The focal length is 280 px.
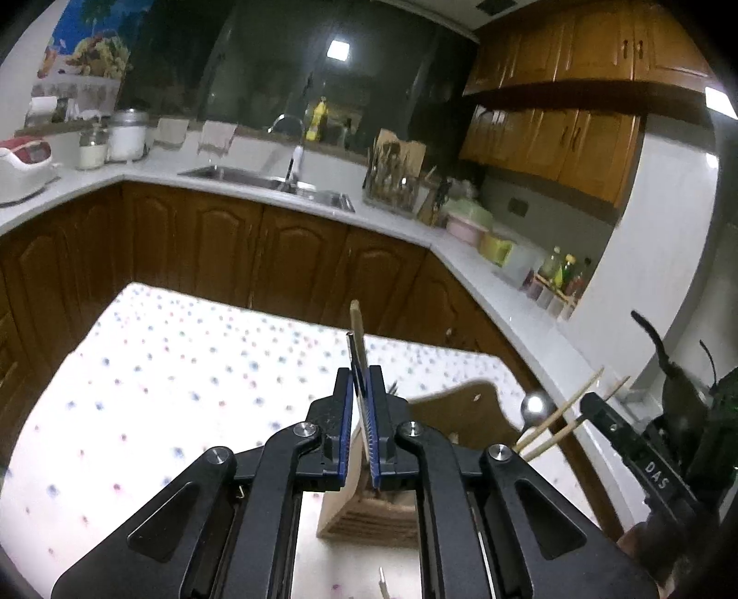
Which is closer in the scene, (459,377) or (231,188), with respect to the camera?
(459,377)

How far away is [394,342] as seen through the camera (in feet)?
1.699

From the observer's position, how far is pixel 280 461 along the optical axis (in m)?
0.063

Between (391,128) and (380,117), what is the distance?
0.324 ft

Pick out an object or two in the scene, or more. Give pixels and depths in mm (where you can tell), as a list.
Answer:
- wooden utensil holder (369, 512): 149 mm
- spoon (532, 406): 196 mm
- thin dark metal utensil handle (354, 355)
- dotted tablecloth (161, 369): 290 mm

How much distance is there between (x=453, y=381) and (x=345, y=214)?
81.7cm

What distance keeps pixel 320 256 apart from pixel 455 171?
1171 millimetres

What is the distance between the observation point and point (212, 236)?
1053 millimetres

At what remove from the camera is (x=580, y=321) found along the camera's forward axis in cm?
69.9

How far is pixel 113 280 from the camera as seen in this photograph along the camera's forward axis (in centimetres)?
101.2

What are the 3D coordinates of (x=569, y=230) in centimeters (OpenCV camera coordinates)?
(97.8, -33.4, 99.9)

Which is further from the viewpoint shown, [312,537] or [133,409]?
[133,409]

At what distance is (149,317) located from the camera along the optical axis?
0.350m

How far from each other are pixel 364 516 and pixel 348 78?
192.3 centimetres

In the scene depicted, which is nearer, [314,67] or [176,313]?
[176,313]

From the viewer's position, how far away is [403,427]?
7.8 cm

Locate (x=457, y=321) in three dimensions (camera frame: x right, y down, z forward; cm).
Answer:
(33.3, 5.9, 88.6)

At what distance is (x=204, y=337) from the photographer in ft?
1.206
